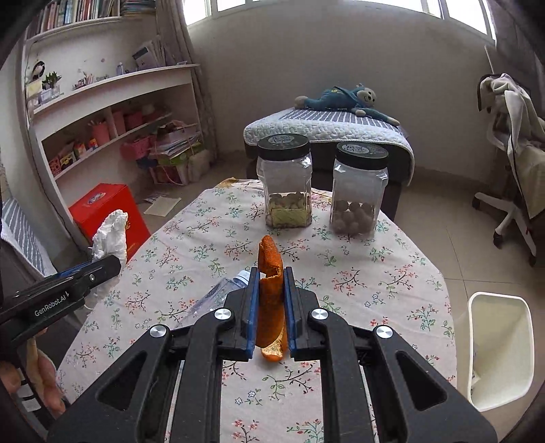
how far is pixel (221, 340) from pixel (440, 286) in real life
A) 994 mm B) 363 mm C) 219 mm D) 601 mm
B
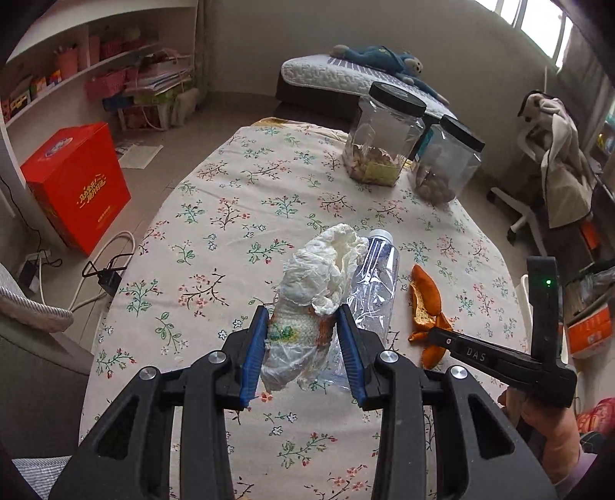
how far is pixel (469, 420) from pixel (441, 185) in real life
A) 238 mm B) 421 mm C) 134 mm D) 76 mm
B
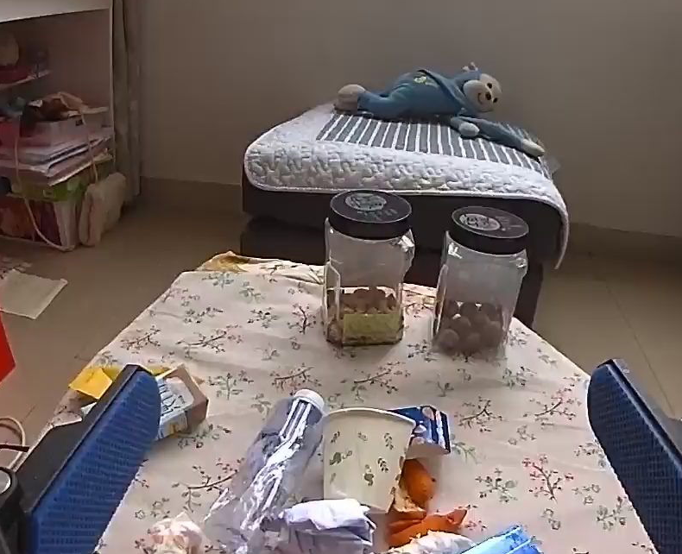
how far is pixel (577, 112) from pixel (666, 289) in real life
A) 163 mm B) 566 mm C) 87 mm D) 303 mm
B
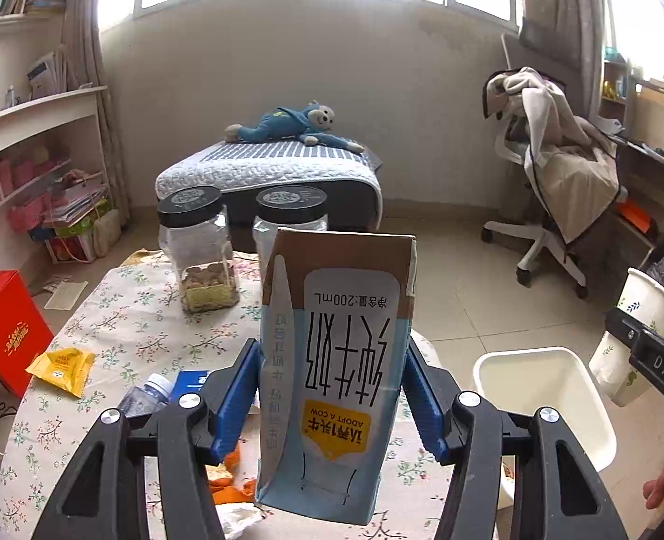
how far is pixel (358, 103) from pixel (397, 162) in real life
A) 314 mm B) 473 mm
A
